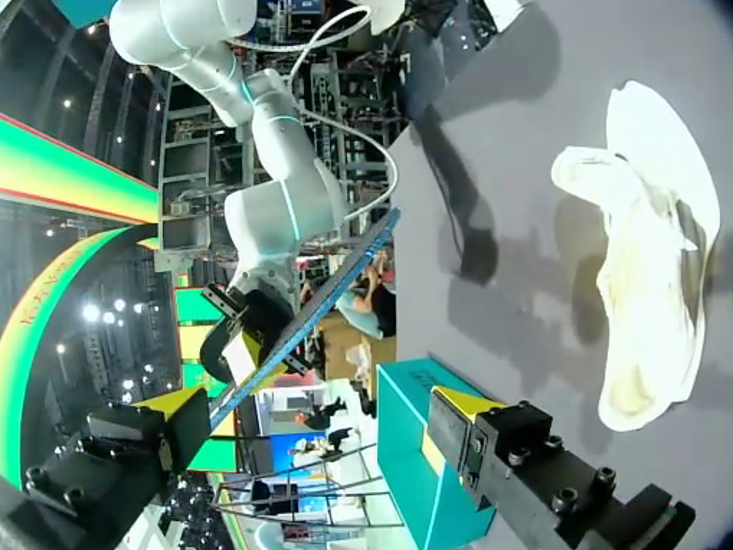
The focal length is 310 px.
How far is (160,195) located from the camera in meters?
1.956

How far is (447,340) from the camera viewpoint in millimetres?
657

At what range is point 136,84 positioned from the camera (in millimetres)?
3811

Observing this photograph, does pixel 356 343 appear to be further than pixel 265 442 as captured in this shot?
No

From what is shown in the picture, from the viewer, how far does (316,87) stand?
236.2cm

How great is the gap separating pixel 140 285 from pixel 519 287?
6.830 metres

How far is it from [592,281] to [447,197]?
0.387m

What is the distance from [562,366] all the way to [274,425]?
7.215 m

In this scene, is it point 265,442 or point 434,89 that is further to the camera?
point 265,442

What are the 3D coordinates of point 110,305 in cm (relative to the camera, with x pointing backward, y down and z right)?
(-416.7, 55.3, -472.2)

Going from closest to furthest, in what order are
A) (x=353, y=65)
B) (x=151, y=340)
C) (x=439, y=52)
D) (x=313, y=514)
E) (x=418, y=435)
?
(x=418, y=435) → (x=439, y=52) → (x=353, y=65) → (x=313, y=514) → (x=151, y=340)

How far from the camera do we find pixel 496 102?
41.0 cm

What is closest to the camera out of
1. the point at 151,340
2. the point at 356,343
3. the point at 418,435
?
the point at 418,435

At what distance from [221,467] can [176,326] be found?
364.0 centimetres

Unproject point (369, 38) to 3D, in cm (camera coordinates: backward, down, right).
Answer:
(-240.5, -239.4, 10.6)

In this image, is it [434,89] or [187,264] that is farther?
[187,264]

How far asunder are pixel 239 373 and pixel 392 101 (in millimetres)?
3001

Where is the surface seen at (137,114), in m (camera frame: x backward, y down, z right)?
(-4.096, -3.246, -4.362)

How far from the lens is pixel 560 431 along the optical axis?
312 mm

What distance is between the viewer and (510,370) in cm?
43.8

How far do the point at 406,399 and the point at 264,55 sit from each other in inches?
111.97

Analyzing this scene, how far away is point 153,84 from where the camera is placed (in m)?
4.255

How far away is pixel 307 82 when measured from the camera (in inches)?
93.56
